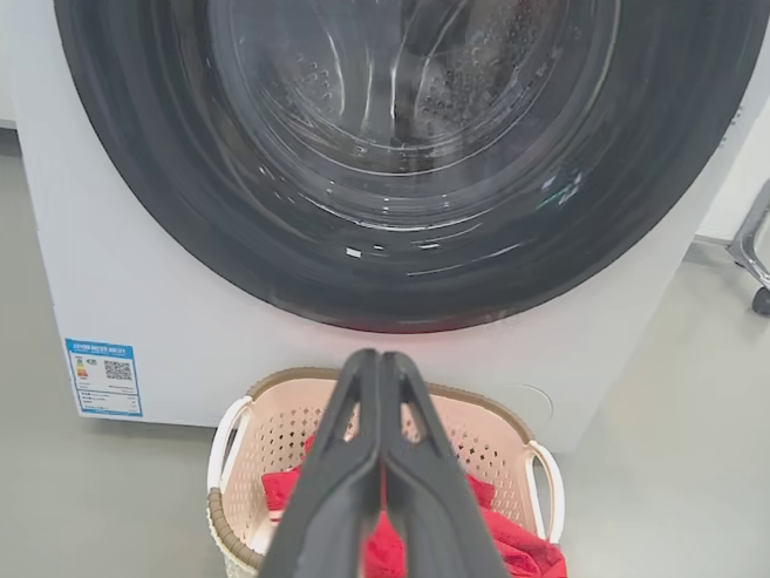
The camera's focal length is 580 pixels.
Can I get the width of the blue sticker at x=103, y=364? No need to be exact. About 6 centimeters.
